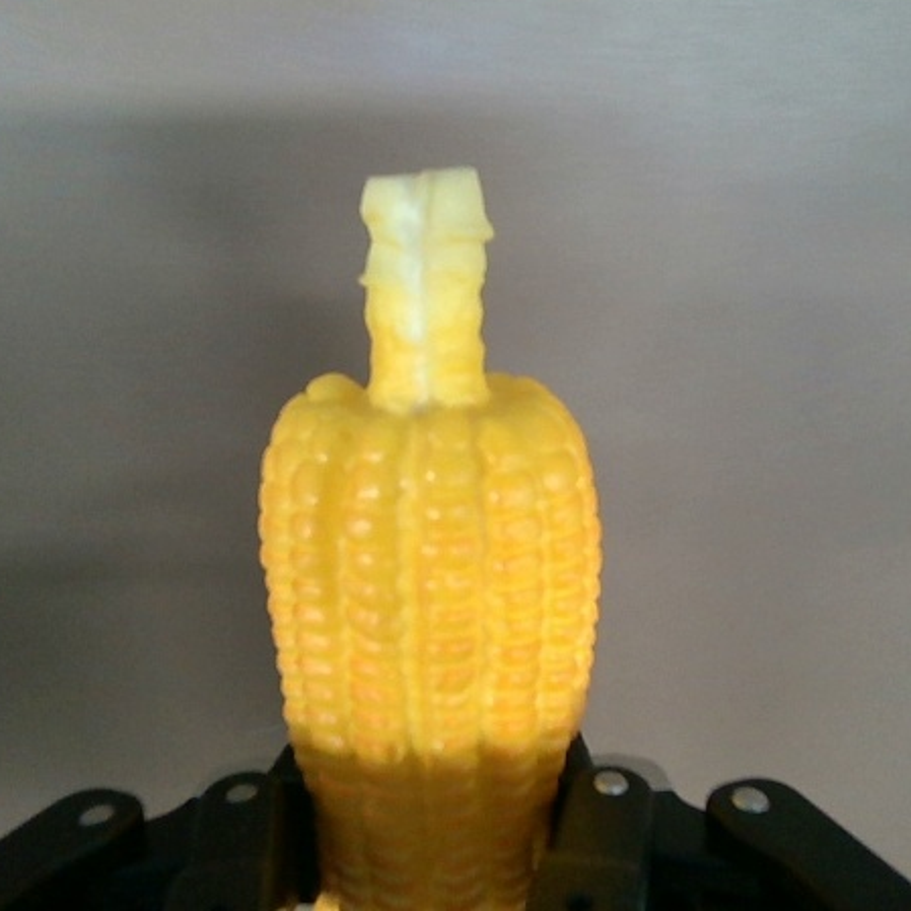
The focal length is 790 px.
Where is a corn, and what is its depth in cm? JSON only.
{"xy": [433, 534], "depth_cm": 10.2}
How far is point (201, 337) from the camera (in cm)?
23.8
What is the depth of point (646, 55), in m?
0.207
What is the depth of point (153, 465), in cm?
25.5
